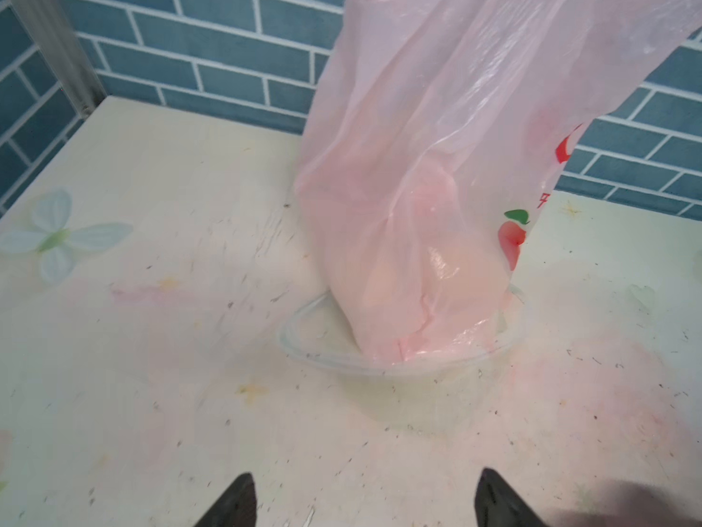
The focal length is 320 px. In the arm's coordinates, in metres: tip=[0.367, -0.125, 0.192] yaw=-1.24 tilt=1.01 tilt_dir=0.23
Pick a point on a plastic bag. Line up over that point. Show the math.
Plastic bag: at (463, 78)
Going straight down, the gripper lands at: (322, 496)
Error right in the image ≈ 0.056 m
Error up in the image ≈ 0.188 m
Image right, in the arm's axes = (cos(yaw), sin(yaw)) = (cos(-1.24), sin(-1.24)) = (0.325, -0.946)
Image up, in the arm's axes = (-sin(yaw), cos(yaw)) = (0.946, 0.325)
Move = error right × image right + error up × image up = 0.056 × (0.325, -0.946) + 0.188 × (0.946, 0.325) = (0.196, 0.008) m
New position = tip + move = (0.367, -0.125) + (0.196, 0.008) = (0.563, -0.117) m
Length of the move = √(0.196² + 0.008²) = 0.196 m
Lined up before the move (within 0.02 m)? 0.196 ≥ 0.02, so no
